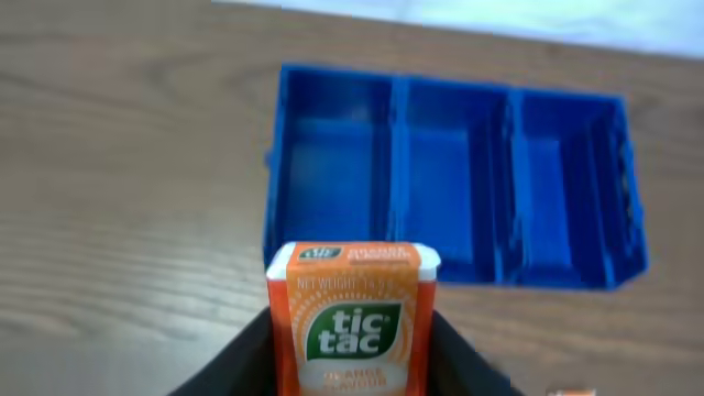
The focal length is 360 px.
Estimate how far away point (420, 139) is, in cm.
36.5
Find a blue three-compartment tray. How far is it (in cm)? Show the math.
Location: (275, 165)
Edges: (268, 164), (639, 198)
Size in pixels = sqrt((639 - 268)^2 + (198 - 164)^2) = 373 px
Physical size ≈ 29.6 cm
Distance = focal length * physical size / size in pixels = 360 * 29.6 / 373 = 28.6 cm
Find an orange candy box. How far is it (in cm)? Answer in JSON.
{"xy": [352, 308], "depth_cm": 7.1}
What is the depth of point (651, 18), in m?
0.367
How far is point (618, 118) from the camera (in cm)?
30.2
